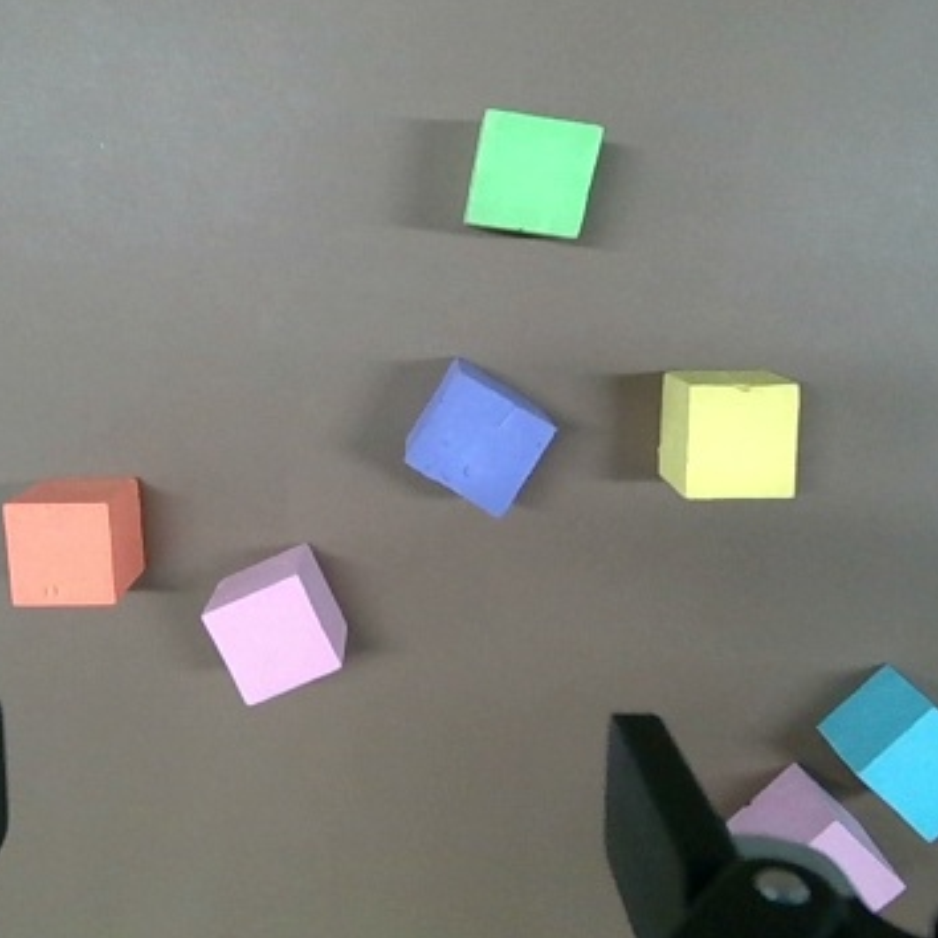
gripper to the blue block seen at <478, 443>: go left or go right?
Right

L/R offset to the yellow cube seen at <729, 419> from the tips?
Right 7.9 inches

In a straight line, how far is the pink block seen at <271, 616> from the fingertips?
16.3 inches

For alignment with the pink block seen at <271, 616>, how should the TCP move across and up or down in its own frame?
Left 1.8 inches; down 4.2 inches

